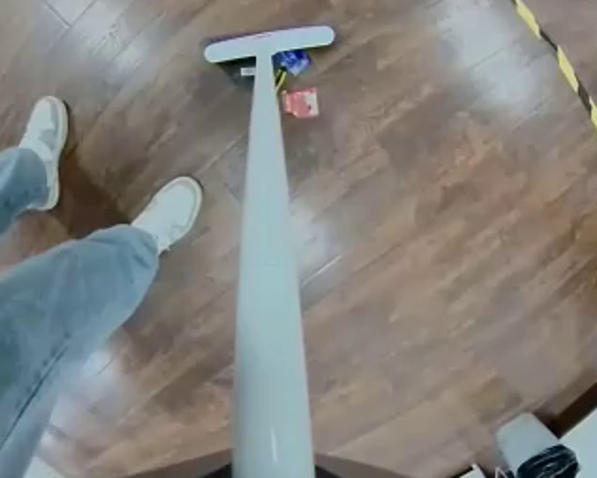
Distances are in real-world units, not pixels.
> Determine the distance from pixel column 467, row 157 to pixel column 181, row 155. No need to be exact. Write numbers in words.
six hundred thirty-four millimetres
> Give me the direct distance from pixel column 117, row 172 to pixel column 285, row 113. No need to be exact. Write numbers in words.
three hundred eighty-eight millimetres
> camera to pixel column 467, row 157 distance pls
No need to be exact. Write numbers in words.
six hundred twenty-two millimetres
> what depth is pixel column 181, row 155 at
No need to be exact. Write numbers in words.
five hundred ninety millimetres
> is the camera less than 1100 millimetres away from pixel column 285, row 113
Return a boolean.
true
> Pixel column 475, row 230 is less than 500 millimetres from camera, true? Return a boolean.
false
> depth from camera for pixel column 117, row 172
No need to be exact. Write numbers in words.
five hundred eighty-five millimetres
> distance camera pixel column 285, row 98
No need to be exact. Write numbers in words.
five hundred eighty-one millimetres
